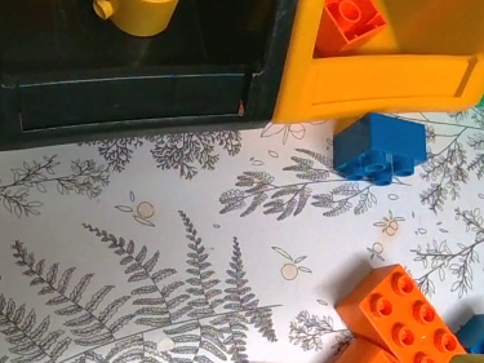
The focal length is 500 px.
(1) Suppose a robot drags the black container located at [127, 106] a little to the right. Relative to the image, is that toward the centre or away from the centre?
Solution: toward the centre
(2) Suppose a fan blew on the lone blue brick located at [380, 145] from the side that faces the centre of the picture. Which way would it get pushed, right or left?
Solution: right
